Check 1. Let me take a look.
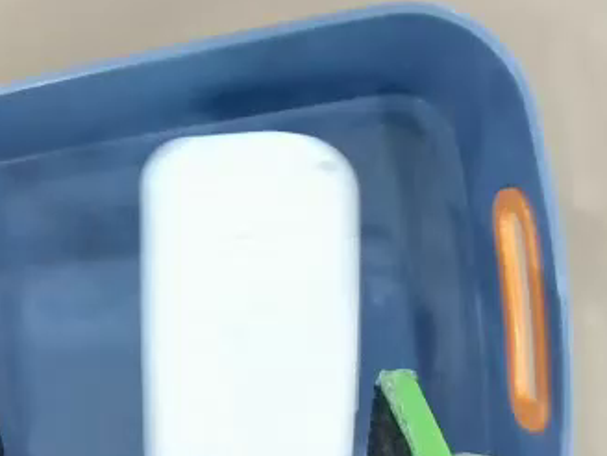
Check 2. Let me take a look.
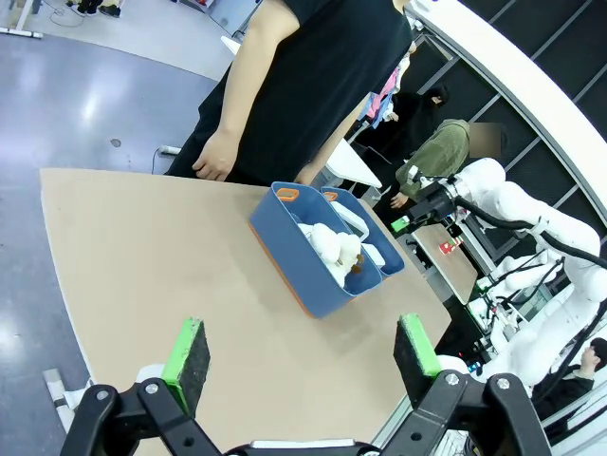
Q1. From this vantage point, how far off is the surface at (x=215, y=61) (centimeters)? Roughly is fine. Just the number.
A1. 380

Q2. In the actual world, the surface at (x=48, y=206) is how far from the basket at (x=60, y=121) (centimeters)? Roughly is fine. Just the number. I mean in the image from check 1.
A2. 6

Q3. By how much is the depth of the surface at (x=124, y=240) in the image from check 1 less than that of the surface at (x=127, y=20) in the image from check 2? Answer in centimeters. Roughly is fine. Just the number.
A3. 262

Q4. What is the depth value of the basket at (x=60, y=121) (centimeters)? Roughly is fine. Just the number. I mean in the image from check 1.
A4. 25

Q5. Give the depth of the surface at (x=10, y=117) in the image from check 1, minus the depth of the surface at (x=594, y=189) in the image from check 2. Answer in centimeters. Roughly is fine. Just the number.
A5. -297

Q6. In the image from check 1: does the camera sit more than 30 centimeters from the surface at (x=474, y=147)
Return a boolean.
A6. false

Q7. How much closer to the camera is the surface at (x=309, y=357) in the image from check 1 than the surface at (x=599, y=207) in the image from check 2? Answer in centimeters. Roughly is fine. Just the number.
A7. 297

